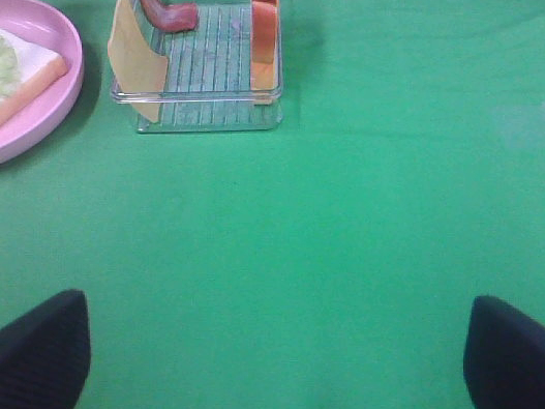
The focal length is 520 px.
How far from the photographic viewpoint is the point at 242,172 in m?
0.403

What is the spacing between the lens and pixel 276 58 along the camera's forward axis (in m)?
0.407

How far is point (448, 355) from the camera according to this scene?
32.3cm

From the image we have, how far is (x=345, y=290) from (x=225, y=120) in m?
0.174

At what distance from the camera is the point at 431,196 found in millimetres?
387

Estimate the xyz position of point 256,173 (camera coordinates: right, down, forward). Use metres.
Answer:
(-0.012, -0.024, 0.402)

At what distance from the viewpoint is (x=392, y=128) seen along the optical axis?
1.390 feet

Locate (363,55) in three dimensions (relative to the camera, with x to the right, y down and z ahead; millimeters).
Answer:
(84, -137, 473)

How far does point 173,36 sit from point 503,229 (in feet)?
1.104

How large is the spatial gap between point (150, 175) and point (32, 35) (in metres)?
0.196

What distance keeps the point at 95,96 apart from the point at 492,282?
0.349 meters

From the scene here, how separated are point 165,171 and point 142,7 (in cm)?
16.9

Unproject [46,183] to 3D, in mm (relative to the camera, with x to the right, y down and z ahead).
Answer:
(-173, -16, 401)

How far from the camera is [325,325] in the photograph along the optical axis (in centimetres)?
33.5

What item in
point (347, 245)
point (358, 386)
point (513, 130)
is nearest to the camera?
point (358, 386)

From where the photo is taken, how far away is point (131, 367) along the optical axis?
0.325m

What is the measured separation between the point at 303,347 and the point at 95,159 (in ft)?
0.720

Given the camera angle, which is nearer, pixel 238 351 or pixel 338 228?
pixel 238 351

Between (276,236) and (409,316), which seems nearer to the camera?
(409,316)

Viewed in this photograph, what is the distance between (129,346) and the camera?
33.2 cm

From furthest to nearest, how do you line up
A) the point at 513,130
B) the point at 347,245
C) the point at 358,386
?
the point at 513,130
the point at 347,245
the point at 358,386

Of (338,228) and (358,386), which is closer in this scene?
(358,386)

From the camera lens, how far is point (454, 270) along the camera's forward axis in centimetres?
35.4
